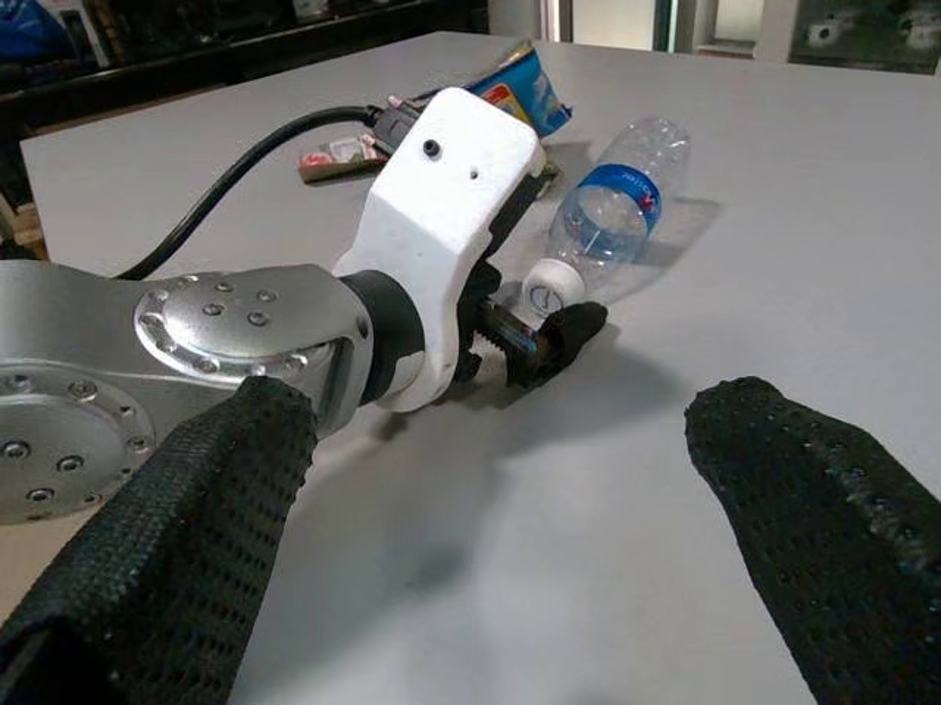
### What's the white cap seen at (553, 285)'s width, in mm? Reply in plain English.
Looks like 28 millimeters.

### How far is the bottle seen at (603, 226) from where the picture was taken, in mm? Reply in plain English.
The depth is 330 millimeters.

